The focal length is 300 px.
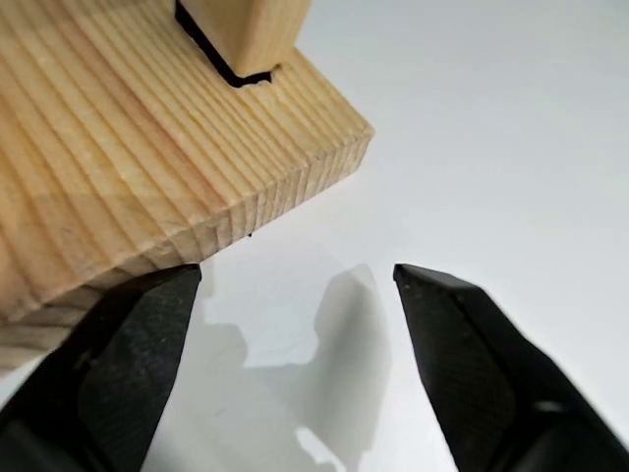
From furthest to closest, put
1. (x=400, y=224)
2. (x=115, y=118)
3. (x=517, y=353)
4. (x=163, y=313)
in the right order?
(x=400, y=224), (x=115, y=118), (x=163, y=313), (x=517, y=353)

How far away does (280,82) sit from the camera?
0.412 ft

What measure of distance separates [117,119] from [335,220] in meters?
0.088

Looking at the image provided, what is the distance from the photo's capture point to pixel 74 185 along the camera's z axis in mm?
88

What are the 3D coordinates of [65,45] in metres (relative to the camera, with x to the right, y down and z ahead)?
(-0.089, -0.076, 0.107)

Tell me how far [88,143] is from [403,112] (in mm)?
141

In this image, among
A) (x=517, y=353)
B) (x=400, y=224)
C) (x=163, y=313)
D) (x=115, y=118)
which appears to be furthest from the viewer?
(x=400, y=224)

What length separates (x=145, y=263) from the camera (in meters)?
0.090

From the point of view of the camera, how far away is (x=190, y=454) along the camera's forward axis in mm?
90

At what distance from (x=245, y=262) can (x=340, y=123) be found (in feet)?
0.229

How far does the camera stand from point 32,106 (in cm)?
9.5

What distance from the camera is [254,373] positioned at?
0.336 ft

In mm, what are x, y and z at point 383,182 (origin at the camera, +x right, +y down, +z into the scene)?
(35, -34, 142)

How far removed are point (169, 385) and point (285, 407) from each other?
0.129 ft

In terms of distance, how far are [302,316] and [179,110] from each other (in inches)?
3.44

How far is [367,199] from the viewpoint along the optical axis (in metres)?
0.137

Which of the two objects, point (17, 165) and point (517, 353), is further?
point (17, 165)

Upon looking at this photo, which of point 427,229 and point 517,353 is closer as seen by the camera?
point 517,353

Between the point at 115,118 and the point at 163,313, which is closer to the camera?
the point at 163,313

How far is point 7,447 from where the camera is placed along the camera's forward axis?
0.044m

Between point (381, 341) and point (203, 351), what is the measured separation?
0.065m

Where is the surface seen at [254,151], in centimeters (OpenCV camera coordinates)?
(-2.0, -3.7, 11.0)

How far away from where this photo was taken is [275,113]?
11.9 cm
